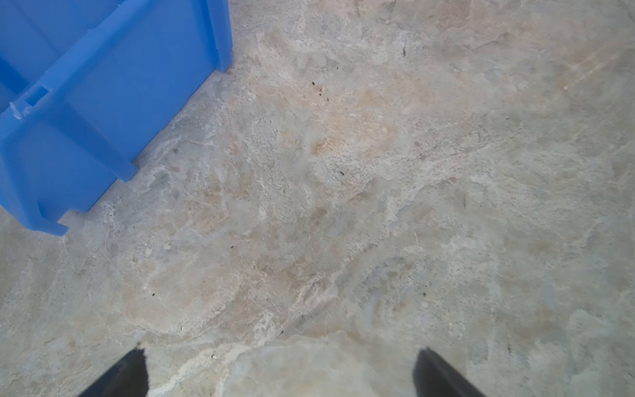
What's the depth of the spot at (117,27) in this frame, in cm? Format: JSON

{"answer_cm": 15.3}

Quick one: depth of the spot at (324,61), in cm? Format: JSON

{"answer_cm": 30.4}

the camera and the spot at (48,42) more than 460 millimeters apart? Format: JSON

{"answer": false}

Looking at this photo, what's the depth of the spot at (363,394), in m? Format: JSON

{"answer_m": 0.226}

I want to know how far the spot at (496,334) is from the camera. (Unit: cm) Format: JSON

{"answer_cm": 25.6}

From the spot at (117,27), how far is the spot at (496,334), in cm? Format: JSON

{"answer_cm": 34.6}

